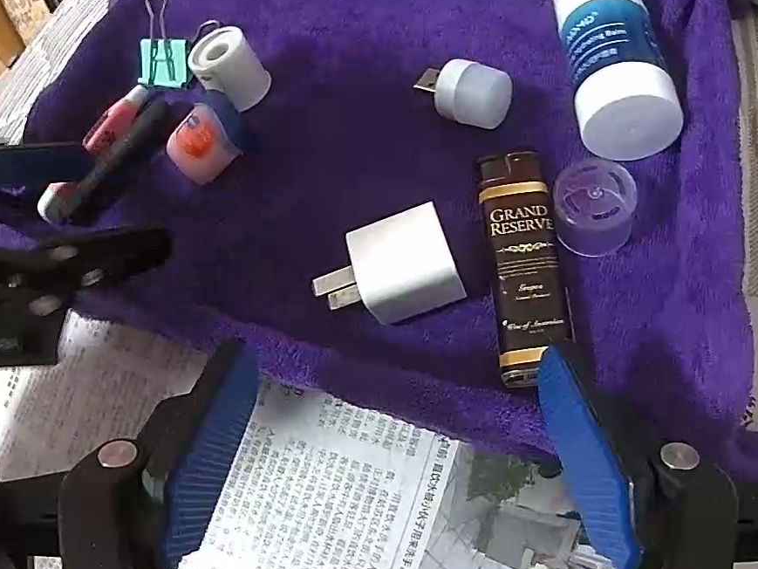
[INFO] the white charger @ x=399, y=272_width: 1.2 in
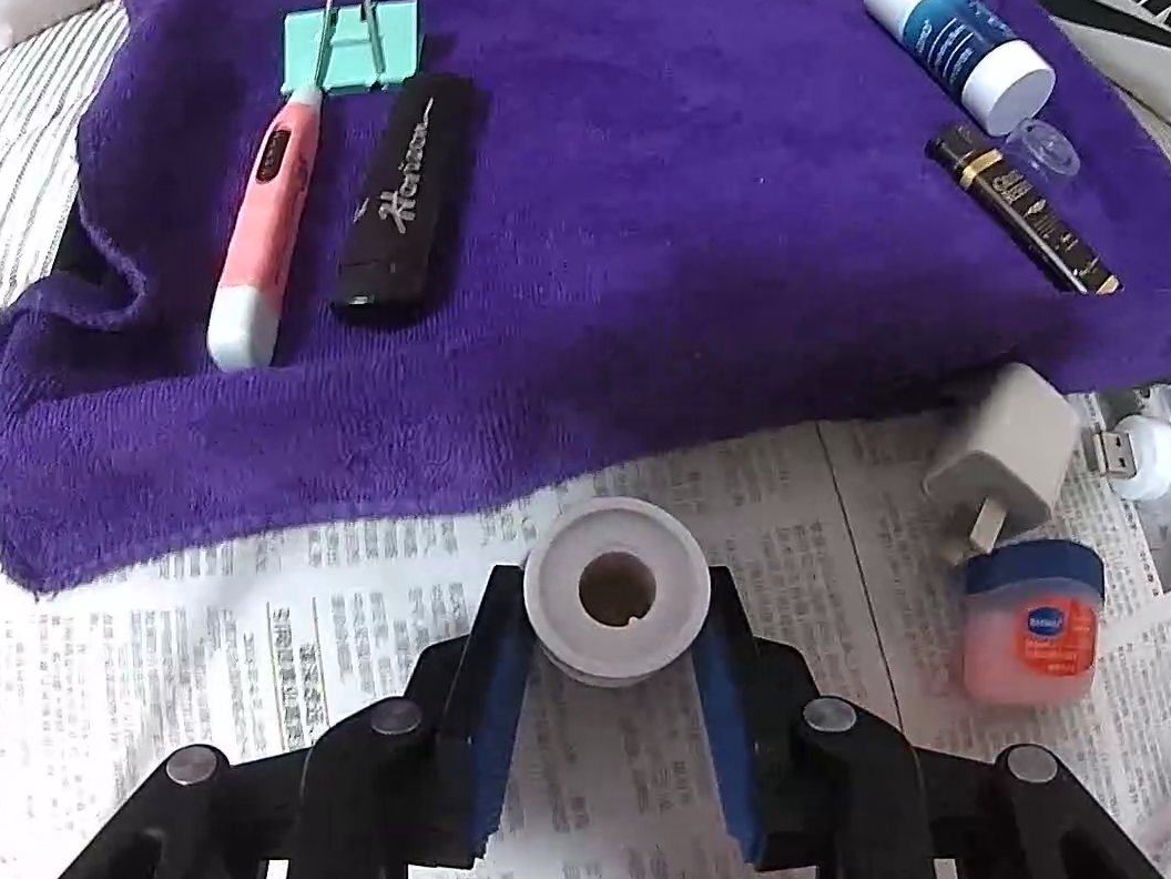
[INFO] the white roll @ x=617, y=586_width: 1.1 in
